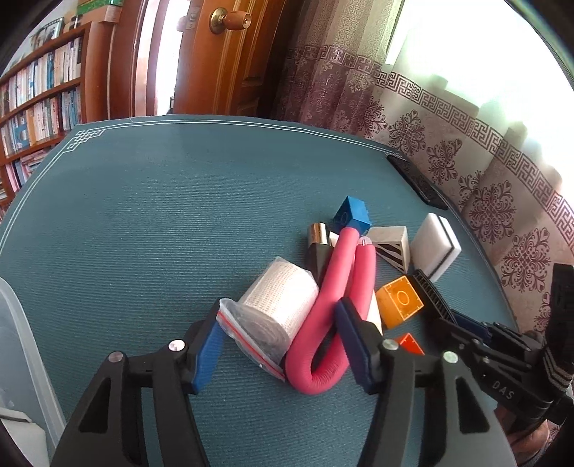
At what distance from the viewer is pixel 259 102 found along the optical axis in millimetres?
745

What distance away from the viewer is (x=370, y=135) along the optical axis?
46.1cm

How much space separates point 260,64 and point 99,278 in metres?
0.806

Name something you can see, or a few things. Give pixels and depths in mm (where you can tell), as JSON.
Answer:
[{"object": "pink roller", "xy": [330, 304], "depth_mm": 120}, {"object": "desk", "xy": [143, 216], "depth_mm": 162}, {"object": "door", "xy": [230, 54]}]

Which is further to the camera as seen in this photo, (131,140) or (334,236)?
(131,140)

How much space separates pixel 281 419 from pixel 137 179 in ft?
0.801

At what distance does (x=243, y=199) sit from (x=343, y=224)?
0.313 feet

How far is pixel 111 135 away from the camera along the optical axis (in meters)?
0.237

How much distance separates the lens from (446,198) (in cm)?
37.8

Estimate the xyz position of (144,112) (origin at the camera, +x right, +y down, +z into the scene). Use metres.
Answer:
(-0.810, -0.777, 0.920)

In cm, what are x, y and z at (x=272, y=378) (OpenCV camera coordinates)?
(-0.6, 7.7, 11.2)

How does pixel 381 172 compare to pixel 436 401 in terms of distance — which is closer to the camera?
pixel 436 401

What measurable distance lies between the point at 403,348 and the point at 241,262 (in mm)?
122

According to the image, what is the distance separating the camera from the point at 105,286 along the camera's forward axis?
0.375ft

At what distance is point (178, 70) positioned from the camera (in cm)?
30.9

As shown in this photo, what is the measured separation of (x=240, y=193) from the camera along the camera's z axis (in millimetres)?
209

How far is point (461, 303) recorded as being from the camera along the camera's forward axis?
19.0 cm

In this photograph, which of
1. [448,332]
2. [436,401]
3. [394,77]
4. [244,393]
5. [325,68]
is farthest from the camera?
[325,68]
